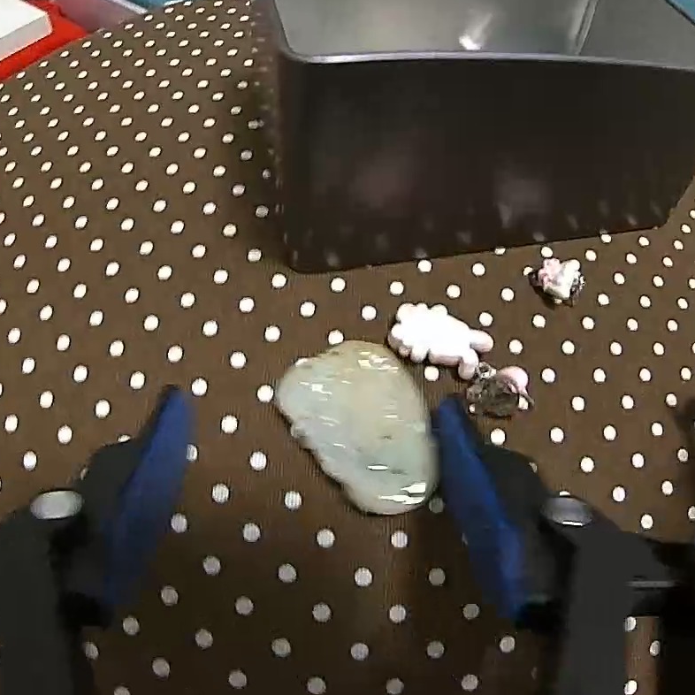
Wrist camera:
Toward the tin seen at (473, 159), the jade pendant must move in the image in this vertical direction: up.
To place the tin seen at (473, 159) at the jade pendant, the robot would have to move it horizontally to the left in the image.
